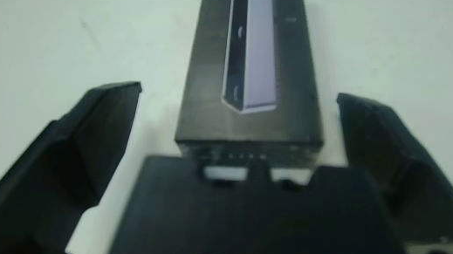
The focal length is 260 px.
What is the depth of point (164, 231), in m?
0.045
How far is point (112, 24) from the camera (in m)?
0.171
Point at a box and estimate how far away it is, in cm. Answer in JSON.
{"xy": [250, 104], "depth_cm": 10.2}
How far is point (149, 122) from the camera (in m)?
0.128
